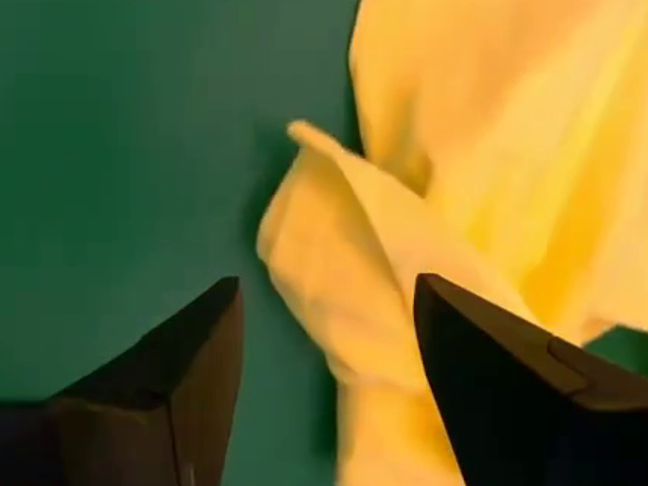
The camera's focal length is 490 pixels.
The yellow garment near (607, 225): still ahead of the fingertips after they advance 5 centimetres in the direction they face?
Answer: yes
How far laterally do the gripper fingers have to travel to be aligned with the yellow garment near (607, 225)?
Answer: right 4.8 inches
